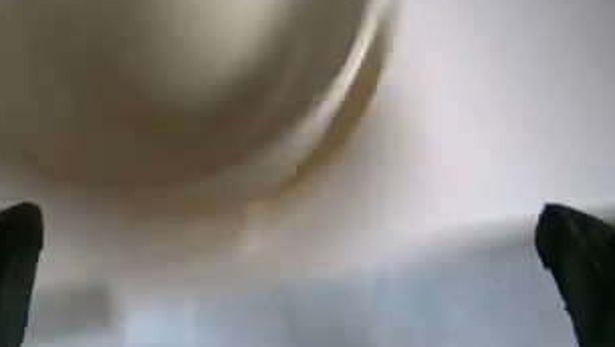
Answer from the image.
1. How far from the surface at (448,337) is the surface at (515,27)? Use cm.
41.6
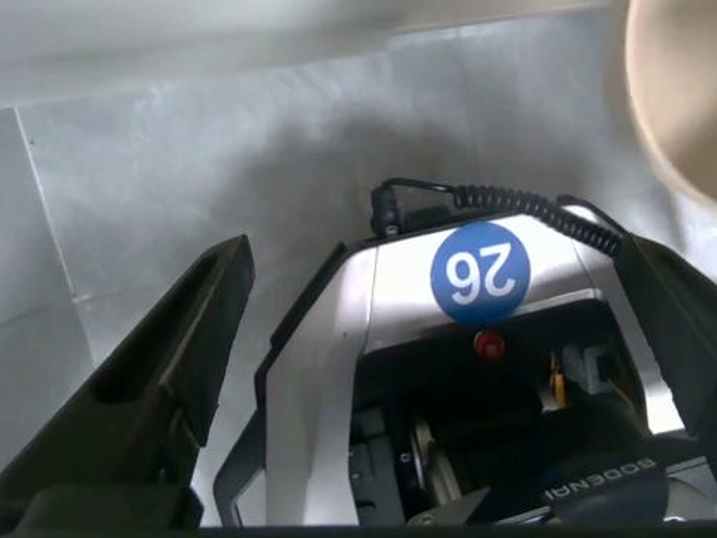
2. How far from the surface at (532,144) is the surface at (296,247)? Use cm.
34.6
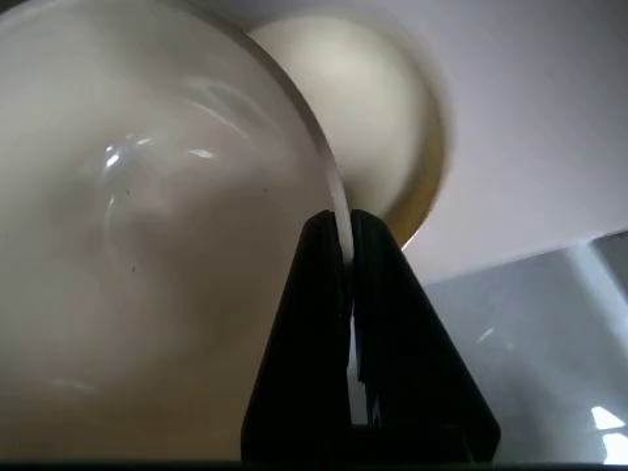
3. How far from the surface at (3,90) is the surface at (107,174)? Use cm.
4.3
